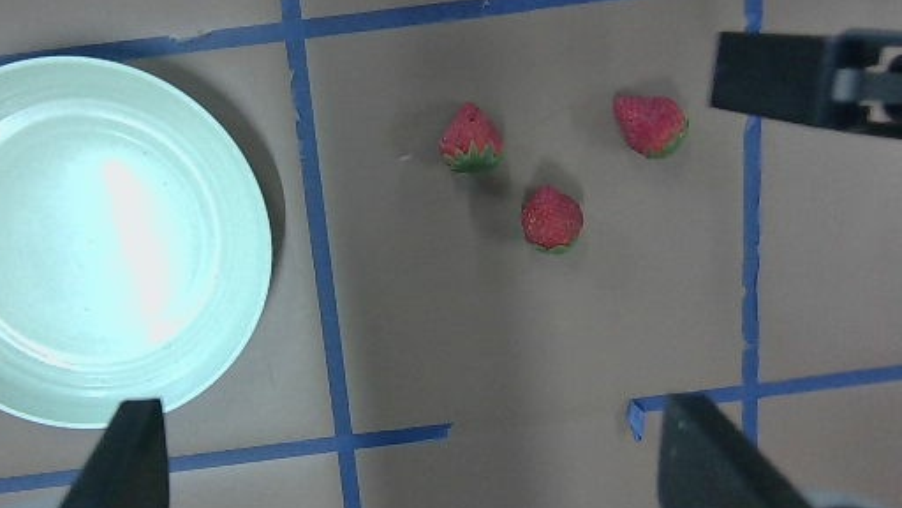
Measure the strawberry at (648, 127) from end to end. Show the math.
Real size ≈ 3.2 cm
Edge pixels: (621, 127), (687, 127)
Size in the image = 687 - 621 = 66 px
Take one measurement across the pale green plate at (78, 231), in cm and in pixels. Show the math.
Real size ≈ 19.8 cm
Edge pixels: (76, 59), (76, 425)
Size in the image = 425 - 59 = 366 px
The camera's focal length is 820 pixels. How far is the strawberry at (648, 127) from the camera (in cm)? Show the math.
Distance from the camera = focal length * real size / size in the image = 820 * 3.2 / 66 = 39.8 cm
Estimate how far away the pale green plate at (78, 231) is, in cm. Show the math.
Distance from the camera = focal length * real size / size in the image = 820 * 19.8 / 366 = 44.4 cm
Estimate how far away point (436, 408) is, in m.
0.478
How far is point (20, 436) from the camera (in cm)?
47.2
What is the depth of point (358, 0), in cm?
42.0
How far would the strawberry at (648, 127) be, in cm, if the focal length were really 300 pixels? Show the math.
Distance from the camera = focal length * real size / size in the image = 300 * 3.2 / 66 = 14.5 cm
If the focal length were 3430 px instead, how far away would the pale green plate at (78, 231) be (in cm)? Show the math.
Distance from the camera = focal length * real size / size in the image = 3430 * 19.8 / 366 = 185.6 cm
